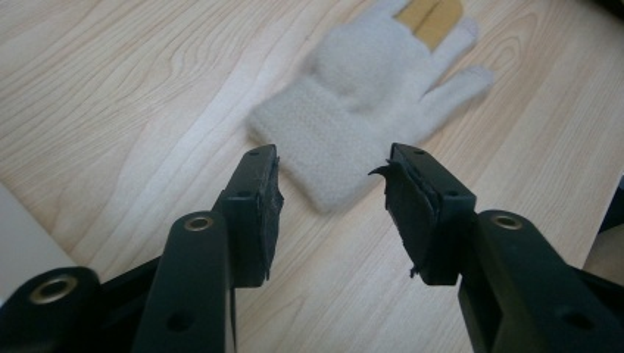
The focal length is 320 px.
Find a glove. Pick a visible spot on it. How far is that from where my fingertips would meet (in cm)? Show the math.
Where the fingertips would meet: at (340, 182), depth ≈ 11.2 cm
Glove: at (365, 100), depth ≈ 19.2 cm
Ahead = object depth - fingertip depth = 19.2 - 11.2 = 8.0 cm
Right of the fingertips ≈ 2.2 cm
Down from the fingertips ≈ -4.8 cm
Total distance = √(ahead² + right² + down²) = √(8.0² + 2.2² + (-4.8)²) = 9.6 cm
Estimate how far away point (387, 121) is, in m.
0.201
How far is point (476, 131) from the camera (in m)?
0.221
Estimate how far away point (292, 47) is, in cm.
22.2
